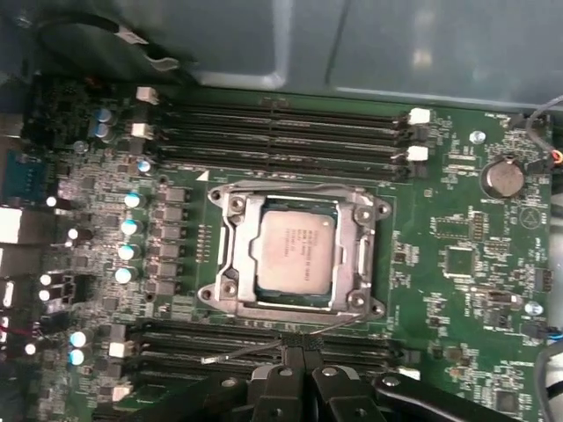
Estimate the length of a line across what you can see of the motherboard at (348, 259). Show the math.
Physical size ≈ 28.7 cm
Edges: (47, 249), (548, 266)
Size in pixels = sqrt((548 - 47)^2 + (266 - 249)^2) = 501 px
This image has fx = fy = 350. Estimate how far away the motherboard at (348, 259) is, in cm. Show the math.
Distance = focal length * physical size / size in pixels = 350 * 28.7 / 501 = 20.0 cm
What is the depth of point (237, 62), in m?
0.187
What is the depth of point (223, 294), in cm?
19.0
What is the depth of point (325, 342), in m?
0.189
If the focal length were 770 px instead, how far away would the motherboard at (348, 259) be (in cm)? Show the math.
Distance = focal length * physical size / size in pixels = 770 * 28.7 / 501 = 44.1 cm
